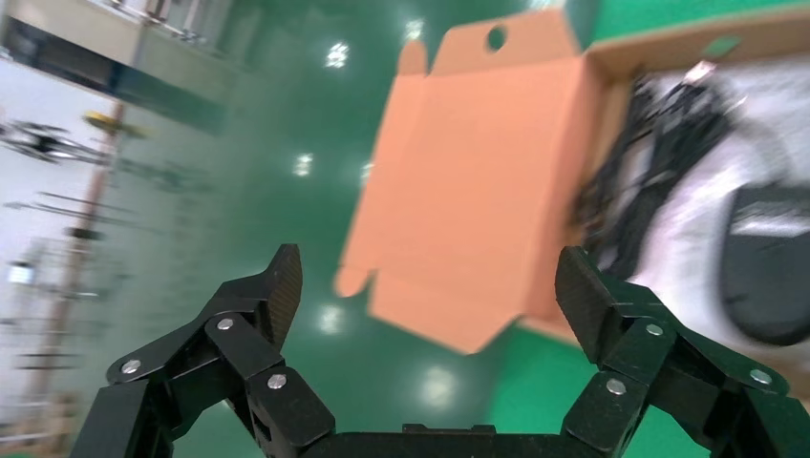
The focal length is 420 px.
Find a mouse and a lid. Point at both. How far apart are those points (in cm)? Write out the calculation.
Mouse: pixel (769, 277), depth ≈ 26.0 cm
Lid: pixel (477, 171), depth ≈ 40.5 cm
Gap across the image ≈ 18.3 cm
Depth gap = 40.5 - 26.0 = 14.5 cm
Distance = sqrt(gap across the image^2 + depth gap^2) = sqrt(18.3^2 + 14.5^2) = 23.3 cm
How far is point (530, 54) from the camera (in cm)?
38.3
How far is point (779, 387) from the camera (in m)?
0.09
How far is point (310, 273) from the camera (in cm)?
61.6
